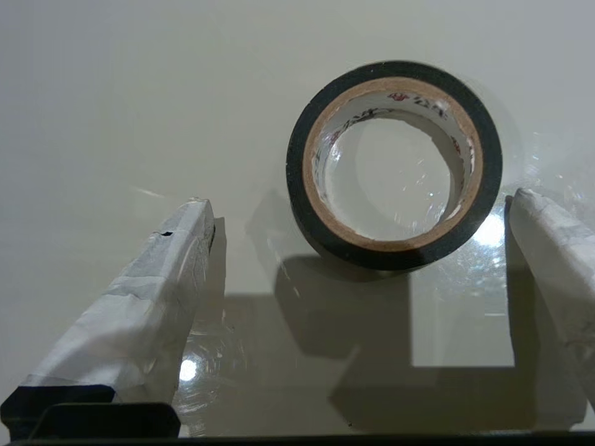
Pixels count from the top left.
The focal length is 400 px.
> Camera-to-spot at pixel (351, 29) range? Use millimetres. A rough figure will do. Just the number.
151
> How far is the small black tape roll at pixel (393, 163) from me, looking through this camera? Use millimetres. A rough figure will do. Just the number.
143
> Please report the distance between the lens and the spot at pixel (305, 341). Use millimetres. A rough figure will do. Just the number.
143
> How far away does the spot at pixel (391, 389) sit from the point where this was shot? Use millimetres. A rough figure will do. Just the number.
134
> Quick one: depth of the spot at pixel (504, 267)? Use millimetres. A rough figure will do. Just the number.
131
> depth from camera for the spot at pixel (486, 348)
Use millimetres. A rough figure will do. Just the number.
129
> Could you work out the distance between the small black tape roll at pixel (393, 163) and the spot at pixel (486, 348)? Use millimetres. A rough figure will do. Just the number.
70
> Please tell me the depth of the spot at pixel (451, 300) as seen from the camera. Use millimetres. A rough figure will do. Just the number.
134
